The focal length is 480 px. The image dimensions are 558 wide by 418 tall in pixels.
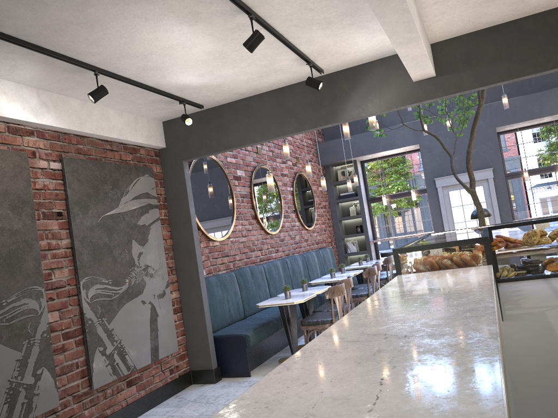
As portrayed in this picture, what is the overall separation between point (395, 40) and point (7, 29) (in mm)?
2530

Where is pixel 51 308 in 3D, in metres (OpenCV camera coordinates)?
(-1.84, 0.77, 3.91)

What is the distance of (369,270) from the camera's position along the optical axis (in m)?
6.98

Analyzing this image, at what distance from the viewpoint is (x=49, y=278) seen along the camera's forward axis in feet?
13.0

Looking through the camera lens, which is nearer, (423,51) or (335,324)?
(335,324)

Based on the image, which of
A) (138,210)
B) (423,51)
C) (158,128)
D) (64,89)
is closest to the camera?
(423,51)

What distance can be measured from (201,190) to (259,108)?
5.34ft

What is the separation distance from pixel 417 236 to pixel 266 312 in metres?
5.50

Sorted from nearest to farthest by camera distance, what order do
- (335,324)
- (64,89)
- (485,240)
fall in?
1. (335,324)
2. (485,240)
3. (64,89)

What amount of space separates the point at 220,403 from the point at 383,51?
3.62 m

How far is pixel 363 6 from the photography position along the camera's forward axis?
3441 mm

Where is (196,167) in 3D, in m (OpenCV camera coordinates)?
(-1.06, -0.59, 6.23)

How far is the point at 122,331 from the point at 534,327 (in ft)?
11.6

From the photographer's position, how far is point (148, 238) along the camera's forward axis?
508 cm

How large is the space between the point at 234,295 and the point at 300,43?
3455 millimetres

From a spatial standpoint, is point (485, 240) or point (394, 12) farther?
point (394, 12)

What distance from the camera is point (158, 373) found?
16.3ft

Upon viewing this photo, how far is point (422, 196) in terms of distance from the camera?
1091cm

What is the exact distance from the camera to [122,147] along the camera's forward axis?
503 cm

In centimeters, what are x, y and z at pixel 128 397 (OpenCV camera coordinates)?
(-141, 172, 452)

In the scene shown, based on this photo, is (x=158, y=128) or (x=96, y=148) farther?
(x=158, y=128)

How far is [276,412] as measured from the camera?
0.85 m

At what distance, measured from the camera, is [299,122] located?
16.1 ft
